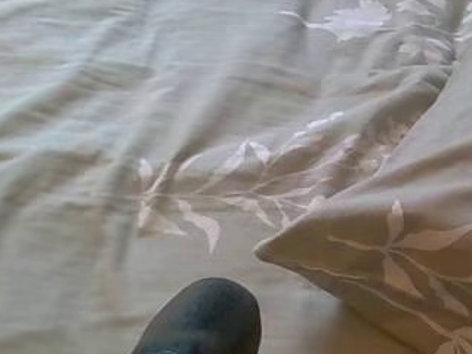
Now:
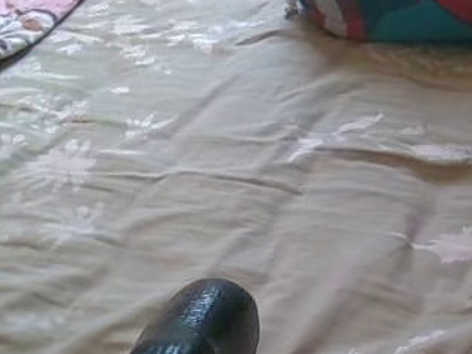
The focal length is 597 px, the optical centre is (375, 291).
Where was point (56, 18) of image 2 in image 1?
out of view
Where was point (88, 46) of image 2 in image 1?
out of view
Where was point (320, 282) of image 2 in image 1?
[206, 71]
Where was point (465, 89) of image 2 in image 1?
out of view
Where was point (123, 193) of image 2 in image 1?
out of view
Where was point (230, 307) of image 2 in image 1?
on the gripper
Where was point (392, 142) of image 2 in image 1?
out of view
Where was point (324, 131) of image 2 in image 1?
out of view
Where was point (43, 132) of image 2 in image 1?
out of view
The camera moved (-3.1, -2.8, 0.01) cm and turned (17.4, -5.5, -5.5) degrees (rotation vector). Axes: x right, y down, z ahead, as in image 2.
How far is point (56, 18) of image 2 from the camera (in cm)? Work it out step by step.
Same point in image 1: out of view, so can't triangulate
Depth by eye ≈ 81.5 cm
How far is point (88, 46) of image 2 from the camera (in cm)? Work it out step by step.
Same point in image 1: out of view, so can't triangulate
Depth by eye ≈ 78.6 cm
